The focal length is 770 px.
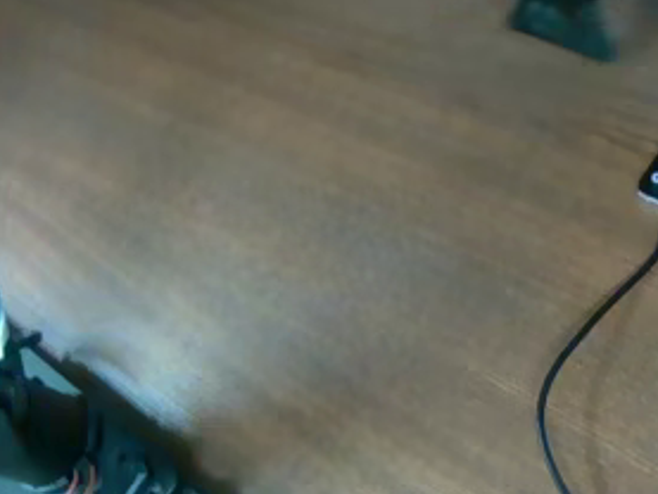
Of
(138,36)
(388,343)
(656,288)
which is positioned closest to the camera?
(656,288)

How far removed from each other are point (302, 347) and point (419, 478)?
0.415ft

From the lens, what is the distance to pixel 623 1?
0.54 metres

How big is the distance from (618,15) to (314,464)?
0.37 meters

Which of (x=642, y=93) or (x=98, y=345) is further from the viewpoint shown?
(x=98, y=345)

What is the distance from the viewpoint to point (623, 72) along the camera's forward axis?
51.4cm

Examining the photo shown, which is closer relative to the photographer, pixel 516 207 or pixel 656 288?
pixel 656 288

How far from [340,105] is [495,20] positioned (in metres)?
0.14

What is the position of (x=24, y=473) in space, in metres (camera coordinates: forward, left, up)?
(0.482, 0.182, -0.138)

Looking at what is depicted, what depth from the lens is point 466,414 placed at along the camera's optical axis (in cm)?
45.0

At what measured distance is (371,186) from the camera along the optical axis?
1.850 ft

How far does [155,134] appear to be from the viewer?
699mm

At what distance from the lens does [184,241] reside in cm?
62.3

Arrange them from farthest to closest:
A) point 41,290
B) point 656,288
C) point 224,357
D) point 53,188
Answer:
point 53,188, point 41,290, point 224,357, point 656,288

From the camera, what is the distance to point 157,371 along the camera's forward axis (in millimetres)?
572

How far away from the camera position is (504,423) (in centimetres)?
43.6

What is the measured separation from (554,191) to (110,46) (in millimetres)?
491

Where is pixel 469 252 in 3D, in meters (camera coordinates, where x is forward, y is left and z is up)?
(0.501, -0.093, -0.004)

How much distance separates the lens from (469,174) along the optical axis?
531mm

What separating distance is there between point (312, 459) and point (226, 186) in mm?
244

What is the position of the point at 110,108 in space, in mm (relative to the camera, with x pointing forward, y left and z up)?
(746, 196, 126)

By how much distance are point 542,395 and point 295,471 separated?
16.3 cm

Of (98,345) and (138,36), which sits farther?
(138,36)
